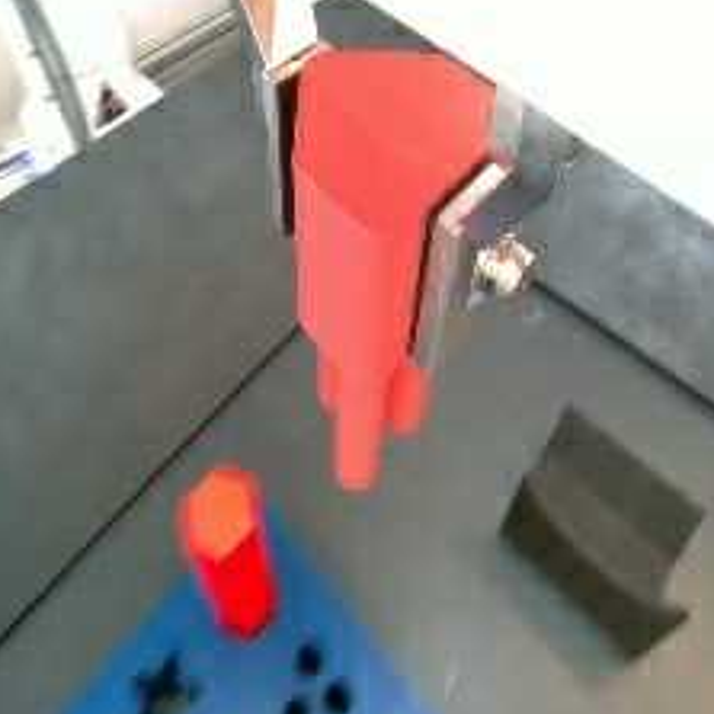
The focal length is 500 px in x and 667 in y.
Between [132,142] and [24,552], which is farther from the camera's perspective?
[132,142]

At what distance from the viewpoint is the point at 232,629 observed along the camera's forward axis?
0.329 m

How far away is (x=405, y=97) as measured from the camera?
0.137 meters

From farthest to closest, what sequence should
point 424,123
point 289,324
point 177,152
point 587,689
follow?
point 289,324 > point 177,152 > point 587,689 > point 424,123

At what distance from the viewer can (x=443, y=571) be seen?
1.360 ft

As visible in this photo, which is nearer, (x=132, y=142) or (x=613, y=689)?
(x=613, y=689)

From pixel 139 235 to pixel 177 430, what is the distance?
0.446 ft

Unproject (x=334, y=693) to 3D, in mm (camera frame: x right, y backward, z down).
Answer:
(-15, -330, 169)

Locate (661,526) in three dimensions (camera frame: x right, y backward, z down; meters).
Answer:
(0.252, -0.422, 0.106)

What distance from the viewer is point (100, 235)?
415mm

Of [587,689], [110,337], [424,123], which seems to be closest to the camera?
[424,123]

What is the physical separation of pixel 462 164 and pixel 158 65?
85.1 cm

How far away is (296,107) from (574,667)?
0.380 metres

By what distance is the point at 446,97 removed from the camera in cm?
13.8

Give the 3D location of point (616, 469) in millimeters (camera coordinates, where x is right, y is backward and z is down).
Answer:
(222, -437, 72)

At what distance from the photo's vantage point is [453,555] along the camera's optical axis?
42.2 cm

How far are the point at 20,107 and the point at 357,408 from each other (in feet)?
3.036

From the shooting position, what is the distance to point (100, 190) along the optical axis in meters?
0.415

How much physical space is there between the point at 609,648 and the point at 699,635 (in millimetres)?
73

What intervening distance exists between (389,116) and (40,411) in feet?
1.228

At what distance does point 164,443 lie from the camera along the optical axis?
0.448 meters

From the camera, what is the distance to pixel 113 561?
406 mm

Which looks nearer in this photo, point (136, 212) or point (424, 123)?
point (424, 123)
